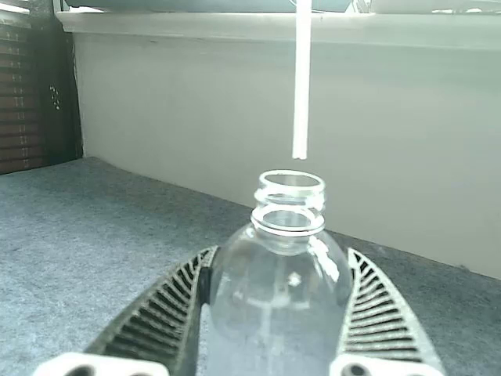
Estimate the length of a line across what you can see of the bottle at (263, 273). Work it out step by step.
Physical size ~ 4.2 cm
Edges: (212, 271), (351, 277)
Size in the image = sqrt((351 - 212)**2 + (277 - 271)**2) = 139 px
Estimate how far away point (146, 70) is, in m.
0.61
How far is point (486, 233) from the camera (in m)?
0.40
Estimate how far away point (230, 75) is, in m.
0.52
